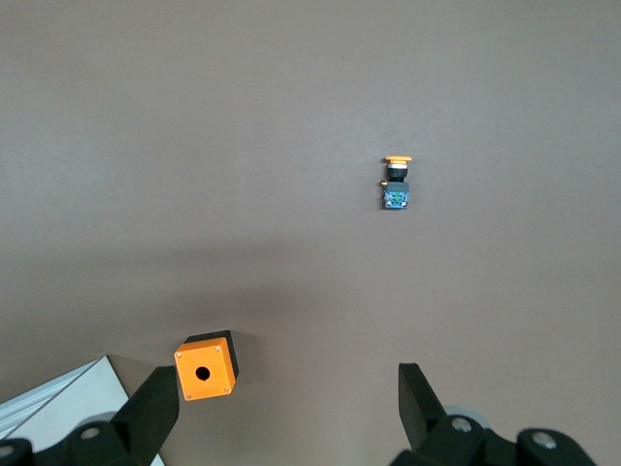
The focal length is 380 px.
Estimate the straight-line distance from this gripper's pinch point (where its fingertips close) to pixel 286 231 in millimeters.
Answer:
427

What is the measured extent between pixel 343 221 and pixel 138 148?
0.333 m

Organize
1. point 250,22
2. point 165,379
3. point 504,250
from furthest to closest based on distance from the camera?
1. point 504,250
2. point 250,22
3. point 165,379

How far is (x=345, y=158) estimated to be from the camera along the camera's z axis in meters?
0.570

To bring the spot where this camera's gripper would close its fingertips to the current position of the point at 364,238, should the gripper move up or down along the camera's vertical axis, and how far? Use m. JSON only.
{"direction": "up", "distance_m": 0.054}

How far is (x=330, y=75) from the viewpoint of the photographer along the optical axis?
55.5cm

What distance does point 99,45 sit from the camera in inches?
21.78

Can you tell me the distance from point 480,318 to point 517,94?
0.349 meters

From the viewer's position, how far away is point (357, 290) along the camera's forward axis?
0.595m

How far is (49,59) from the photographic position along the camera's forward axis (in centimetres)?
55.6

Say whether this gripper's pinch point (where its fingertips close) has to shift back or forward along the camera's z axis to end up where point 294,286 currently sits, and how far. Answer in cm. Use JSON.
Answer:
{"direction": "forward", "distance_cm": 43.1}

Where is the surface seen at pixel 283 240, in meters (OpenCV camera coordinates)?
(-0.045, 0.009, 0.586)

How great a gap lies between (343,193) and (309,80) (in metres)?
0.176

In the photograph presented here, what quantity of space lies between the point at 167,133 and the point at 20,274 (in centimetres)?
33.0

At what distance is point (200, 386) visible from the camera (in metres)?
0.553

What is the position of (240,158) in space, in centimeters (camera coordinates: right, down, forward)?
(-11.0, -11.5, 57.2)

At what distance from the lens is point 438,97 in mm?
557

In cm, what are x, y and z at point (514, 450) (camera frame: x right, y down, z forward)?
(5.4, 5.8, 9.9)

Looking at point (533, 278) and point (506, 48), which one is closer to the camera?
point (506, 48)

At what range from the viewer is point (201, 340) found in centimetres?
57.9

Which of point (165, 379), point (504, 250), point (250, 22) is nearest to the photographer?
point (165, 379)

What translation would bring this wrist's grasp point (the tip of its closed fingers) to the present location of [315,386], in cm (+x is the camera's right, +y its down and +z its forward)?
(1.6, 19.1, 45.2)

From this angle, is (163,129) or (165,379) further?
(163,129)

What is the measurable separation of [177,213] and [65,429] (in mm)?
319

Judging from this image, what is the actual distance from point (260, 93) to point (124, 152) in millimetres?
227

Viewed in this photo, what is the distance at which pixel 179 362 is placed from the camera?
0.549m

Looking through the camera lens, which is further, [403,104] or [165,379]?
[403,104]
